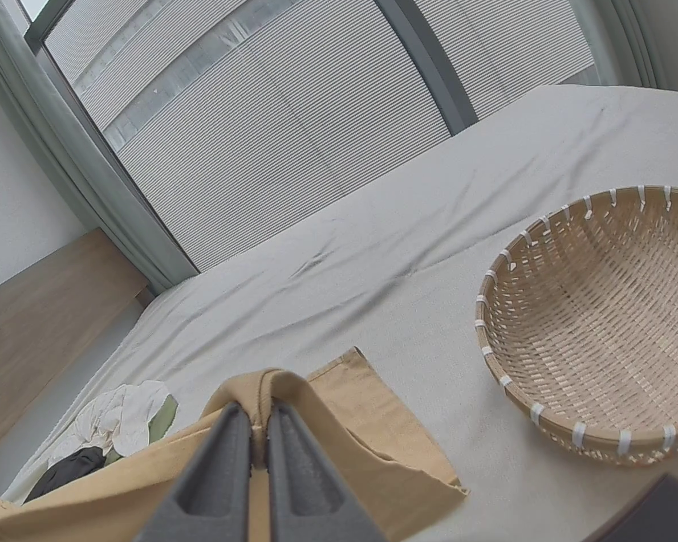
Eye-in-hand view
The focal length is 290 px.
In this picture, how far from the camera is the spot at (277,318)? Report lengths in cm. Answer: about 58.8 centimeters
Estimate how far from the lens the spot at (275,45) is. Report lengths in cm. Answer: about 97.0 centimeters
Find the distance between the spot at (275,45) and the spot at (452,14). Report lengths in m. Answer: about 0.694 meters
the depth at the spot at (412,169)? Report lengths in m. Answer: about 0.941 meters
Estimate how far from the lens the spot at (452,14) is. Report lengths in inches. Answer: about 34.0 inches
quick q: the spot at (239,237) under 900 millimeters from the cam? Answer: no
